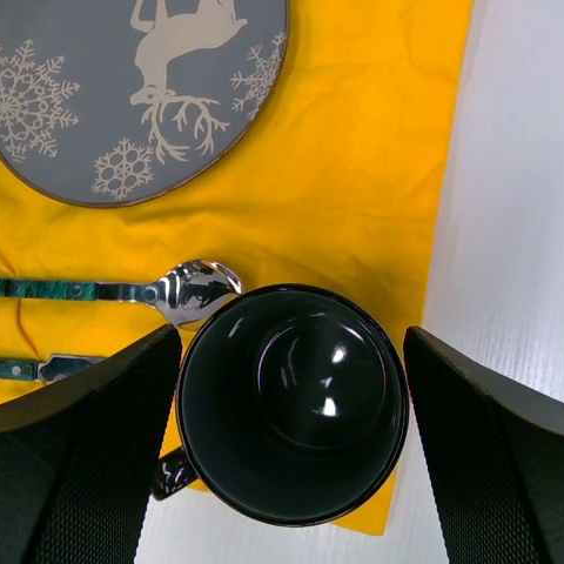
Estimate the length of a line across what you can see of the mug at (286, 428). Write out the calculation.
Real size ≈ 8.8 cm
Edges: (264, 521), (320, 288)
Size in the image = √((320 - 264)² + (521 - 288)²) = 240 px
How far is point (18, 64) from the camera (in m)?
0.300
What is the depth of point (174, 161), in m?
0.270
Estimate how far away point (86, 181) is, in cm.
27.9
